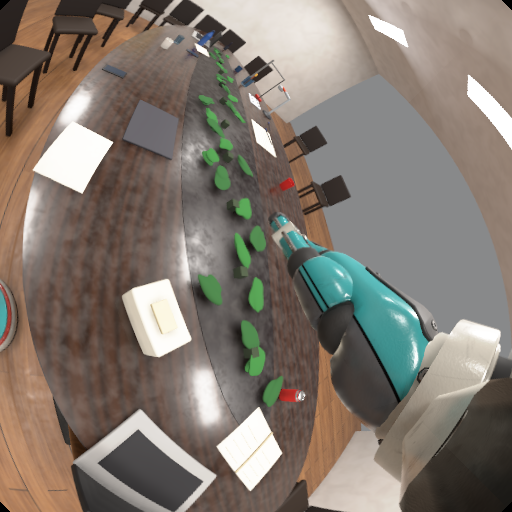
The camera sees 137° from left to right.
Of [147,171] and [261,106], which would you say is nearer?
[147,171]

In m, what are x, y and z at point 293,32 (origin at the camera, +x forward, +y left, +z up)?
(2.904, -0.857, 5.108)

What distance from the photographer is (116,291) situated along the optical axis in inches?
19.78

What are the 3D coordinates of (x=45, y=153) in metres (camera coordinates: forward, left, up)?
(0.374, 0.653, 0.318)

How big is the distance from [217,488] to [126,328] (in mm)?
680

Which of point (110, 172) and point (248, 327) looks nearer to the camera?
point (110, 172)

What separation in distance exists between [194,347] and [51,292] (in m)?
0.468

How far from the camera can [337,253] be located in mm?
82

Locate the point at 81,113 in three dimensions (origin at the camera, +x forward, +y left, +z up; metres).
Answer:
(0.487, 0.662, 0.541)

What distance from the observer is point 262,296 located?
927 millimetres

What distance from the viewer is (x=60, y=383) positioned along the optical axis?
0.953 ft

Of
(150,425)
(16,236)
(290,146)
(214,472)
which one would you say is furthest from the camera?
(290,146)

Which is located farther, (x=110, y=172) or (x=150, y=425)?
(x=110, y=172)

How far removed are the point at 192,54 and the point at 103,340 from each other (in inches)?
87.86

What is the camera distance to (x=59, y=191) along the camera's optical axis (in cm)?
41.6

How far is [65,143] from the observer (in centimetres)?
43.4

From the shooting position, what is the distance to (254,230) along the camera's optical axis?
1.040 meters

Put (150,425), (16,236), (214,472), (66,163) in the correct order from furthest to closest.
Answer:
(16,236) > (214,472) > (66,163) > (150,425)

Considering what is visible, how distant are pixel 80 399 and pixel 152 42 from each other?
6.861 ft

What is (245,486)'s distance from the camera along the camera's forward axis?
50.4 centimetres

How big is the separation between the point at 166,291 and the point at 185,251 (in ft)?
0.806

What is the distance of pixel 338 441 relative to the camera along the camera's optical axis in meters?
2.500

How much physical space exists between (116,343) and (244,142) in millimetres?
1410
